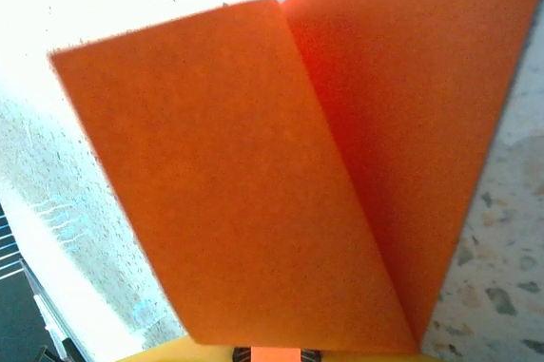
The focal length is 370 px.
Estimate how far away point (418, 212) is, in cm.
6.1
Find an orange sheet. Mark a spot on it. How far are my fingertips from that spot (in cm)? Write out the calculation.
Where the fingertips would meet: pixel (277, 337), depth ≈ 9.3 cm
Orange sheet: pixel (199, 109), depth ≈ 5.4 cm
Forward = object depth - fingertip depth = 5.4 - 9.3 = -3.9 cm
Right of the fingertips ≈ -1.2 cm
Down from the fingertips ≈ -4.8 cm
Straight-line distance = √(forward² + right² + down²) = √((-3.9)² + (-1.2)² + (-4.8)²) = 6.3 cm
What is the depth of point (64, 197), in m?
0.237
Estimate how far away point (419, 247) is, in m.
0.063
